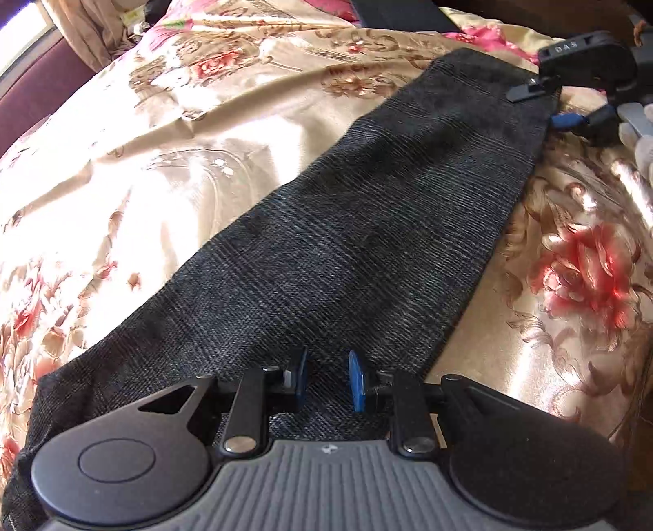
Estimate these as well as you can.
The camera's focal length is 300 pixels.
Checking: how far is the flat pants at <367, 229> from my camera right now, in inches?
about 7 in
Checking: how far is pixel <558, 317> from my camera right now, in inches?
about 6 in
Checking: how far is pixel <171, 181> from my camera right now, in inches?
about 10 in
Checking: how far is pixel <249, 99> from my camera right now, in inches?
about 11 in
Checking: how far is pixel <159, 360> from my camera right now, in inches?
about 6 in
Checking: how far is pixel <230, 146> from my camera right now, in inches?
about 10 in
